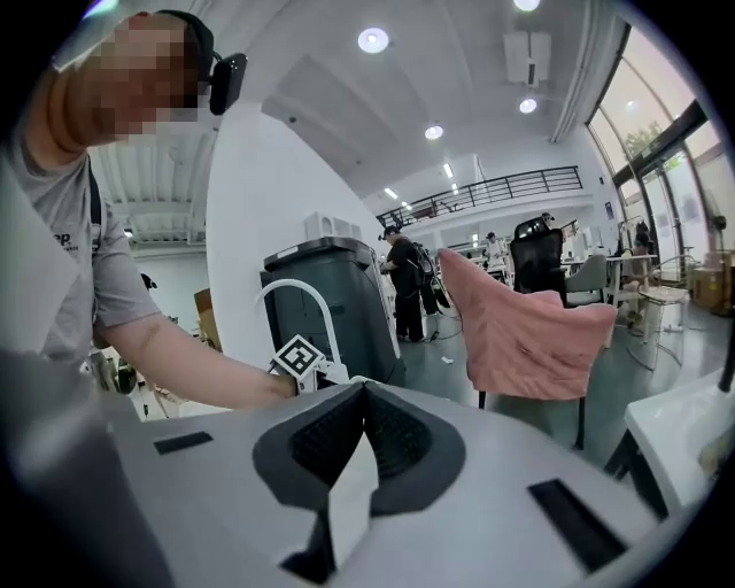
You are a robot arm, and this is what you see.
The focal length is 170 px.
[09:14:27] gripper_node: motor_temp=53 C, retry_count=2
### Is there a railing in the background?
Yes, a dark railing runs along the upper level.

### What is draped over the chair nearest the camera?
A pink cloth is draped over it.

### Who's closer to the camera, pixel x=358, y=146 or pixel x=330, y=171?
That would be pixel x=330, y=171.

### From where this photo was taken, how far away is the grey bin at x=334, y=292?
Looks like 0.77 meters.

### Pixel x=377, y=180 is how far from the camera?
Close to 6.14 meters.

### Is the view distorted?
Yes, it has a wide fisheye look with dark, rounded corners.

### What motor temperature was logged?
53 C

